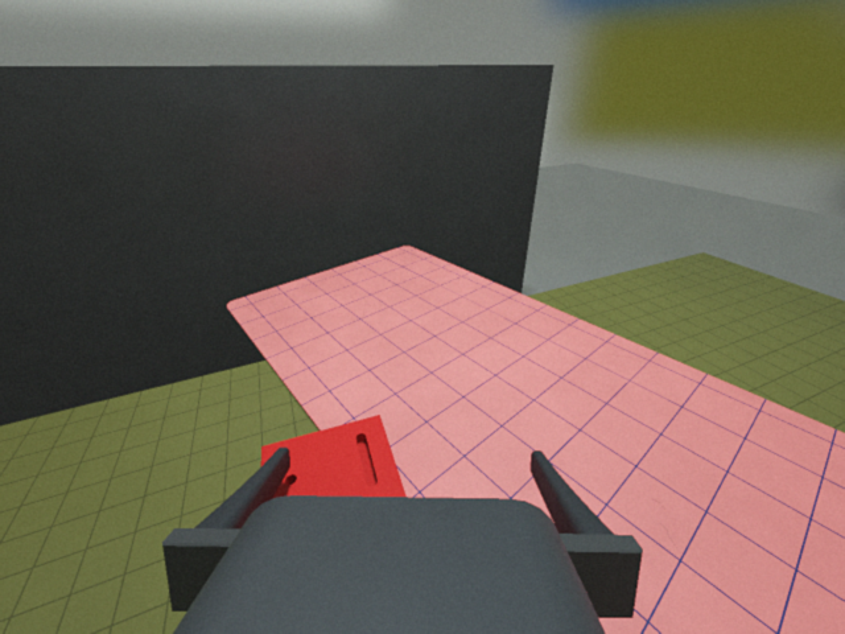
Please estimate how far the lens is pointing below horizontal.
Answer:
about 32°
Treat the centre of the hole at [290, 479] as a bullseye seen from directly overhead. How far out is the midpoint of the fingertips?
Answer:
about 0.05 meters
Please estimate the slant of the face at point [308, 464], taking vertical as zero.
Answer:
about 90°
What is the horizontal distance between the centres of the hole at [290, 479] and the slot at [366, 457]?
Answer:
about 0.03 meters
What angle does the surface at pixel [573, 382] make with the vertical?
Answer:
about 90°
